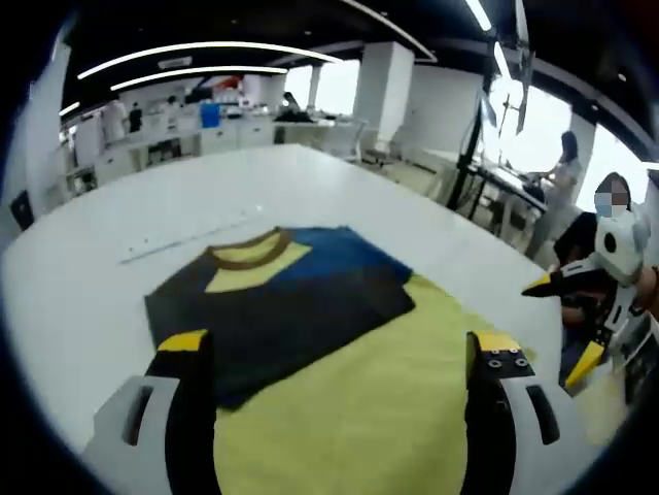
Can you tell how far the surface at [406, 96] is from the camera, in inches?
135 in
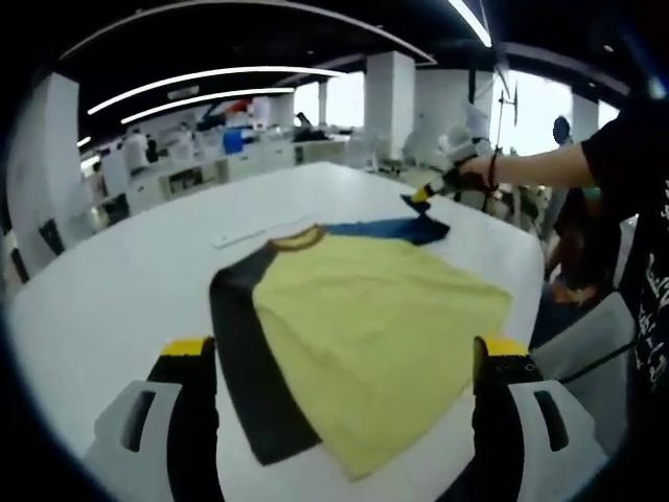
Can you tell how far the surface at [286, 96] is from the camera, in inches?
209 in
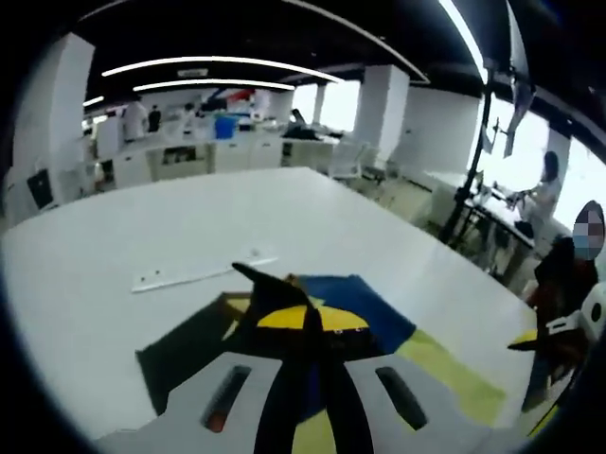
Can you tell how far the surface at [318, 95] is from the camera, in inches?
197 in
